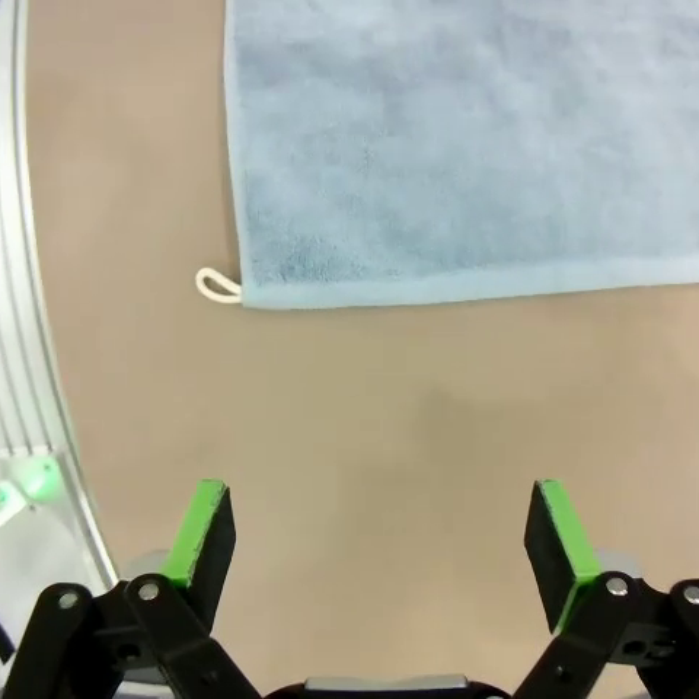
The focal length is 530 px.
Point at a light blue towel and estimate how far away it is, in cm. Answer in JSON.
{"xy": [433, 152], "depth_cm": 29.7}
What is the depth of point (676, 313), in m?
0.322
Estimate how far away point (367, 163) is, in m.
0.299
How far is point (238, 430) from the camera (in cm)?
34.0
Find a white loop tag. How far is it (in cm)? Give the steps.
Pixel: (229, 294)
Edges: (195, 276), (241, 299)
Size in the image = √((241 - 195)² + (299 - 276)²) = 51 px
Physical size ≈ 3.2 cm
Distance = focal length · physical size / size in the image = 530 · 3.2 / 51 = 33.3 cm
